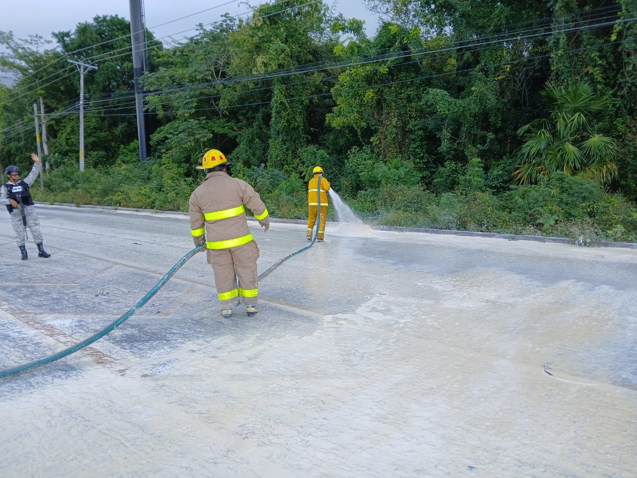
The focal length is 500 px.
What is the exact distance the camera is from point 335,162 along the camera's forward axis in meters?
23.2

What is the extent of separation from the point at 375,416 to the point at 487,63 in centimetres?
1664

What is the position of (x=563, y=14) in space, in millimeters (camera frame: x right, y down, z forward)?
(6971, -6391, 14359)

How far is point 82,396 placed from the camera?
3891 millimetres

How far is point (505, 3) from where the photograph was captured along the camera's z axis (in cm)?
1705

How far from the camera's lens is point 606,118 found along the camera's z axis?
14430mm

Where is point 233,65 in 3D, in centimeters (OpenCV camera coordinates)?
(-419, -852, 2480)

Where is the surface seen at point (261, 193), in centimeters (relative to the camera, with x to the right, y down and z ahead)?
(-239, -187, 2095)

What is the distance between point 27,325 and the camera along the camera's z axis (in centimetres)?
568

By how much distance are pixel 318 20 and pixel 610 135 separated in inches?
573

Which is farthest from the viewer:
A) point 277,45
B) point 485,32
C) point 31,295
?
point 277,45

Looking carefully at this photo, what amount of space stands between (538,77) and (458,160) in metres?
3.91

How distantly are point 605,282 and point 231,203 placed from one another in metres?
5.24

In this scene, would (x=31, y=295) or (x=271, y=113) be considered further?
(x=271, y=113)

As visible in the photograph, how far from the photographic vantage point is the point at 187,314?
599cm

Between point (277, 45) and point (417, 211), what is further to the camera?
point (277, 45)

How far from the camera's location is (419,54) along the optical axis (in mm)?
18203

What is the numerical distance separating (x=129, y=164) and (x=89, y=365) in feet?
94.3

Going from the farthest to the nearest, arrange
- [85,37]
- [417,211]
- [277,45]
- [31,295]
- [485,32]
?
[85,37] > [277,45] > [485,32] > [417,211] > [31,295]

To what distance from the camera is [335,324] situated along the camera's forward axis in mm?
5383

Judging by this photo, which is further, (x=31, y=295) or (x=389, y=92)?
(x=389, y=92)

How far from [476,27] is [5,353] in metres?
17.5

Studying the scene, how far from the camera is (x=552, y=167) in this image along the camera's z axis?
14250 mm
